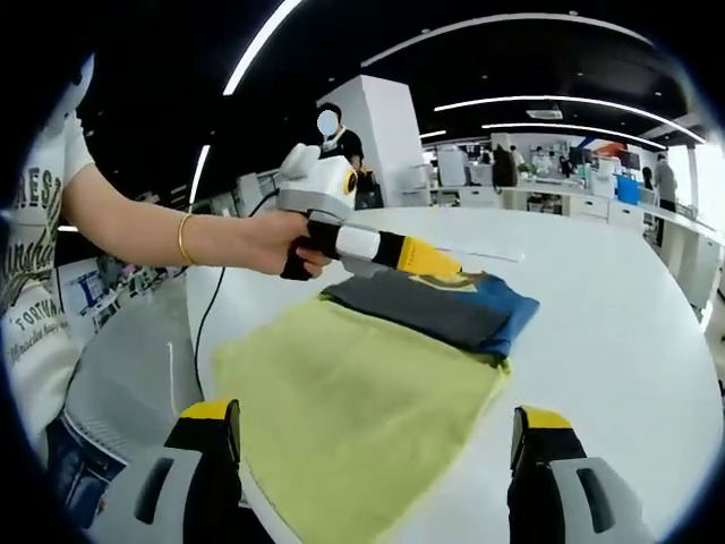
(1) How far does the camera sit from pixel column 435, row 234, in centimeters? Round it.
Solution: 71 centimeters
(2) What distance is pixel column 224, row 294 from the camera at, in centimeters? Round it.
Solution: 60 centimeters
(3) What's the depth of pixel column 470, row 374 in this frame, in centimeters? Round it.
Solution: 22 centimeters
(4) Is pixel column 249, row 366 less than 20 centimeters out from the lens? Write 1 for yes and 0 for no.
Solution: 0
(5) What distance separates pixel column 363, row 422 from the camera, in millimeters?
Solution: 198 millimeters
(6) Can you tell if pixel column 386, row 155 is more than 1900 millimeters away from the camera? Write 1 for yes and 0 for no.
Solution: 1
